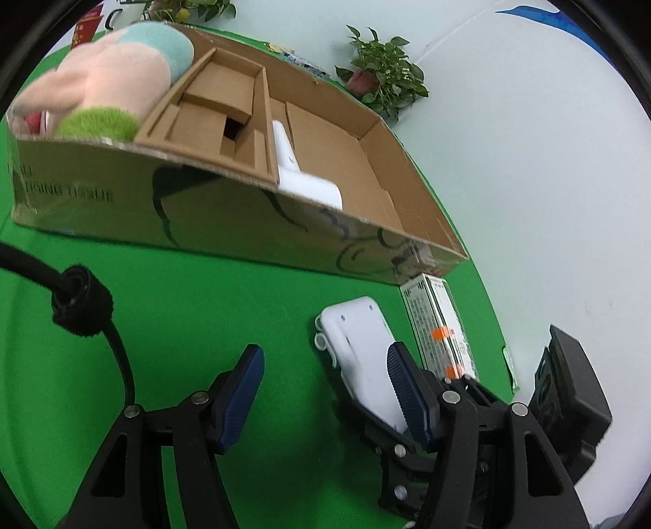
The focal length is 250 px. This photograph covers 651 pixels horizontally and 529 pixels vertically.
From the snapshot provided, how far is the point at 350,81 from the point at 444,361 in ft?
3.943

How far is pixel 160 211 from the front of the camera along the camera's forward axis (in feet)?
0.361

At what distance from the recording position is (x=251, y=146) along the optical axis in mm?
143

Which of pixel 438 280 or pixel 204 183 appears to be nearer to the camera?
pixel 204 183

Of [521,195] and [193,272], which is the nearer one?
[193,272]

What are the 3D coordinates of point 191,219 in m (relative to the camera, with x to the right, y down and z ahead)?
(-0.075, -0.034, 0.123)

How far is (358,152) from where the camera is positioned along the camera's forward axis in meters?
0.424

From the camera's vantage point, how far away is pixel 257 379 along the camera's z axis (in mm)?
100

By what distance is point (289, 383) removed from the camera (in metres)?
0.148

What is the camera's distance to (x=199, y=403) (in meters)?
0.067

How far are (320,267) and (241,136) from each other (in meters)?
0.141

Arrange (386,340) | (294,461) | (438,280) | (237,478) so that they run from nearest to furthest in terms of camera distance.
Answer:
(237,478) → (294,461) → (386,340) → (438,280)

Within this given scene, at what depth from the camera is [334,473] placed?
132mm

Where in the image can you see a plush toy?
(110,81)

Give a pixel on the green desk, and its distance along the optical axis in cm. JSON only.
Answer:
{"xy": [183, 292], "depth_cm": 13.4}

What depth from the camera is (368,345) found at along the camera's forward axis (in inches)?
6.79

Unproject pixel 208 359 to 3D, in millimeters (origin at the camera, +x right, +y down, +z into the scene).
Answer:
(-66, 44, 125)

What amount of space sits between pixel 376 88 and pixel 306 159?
89.8 cm

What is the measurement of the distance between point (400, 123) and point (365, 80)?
25.6 cm
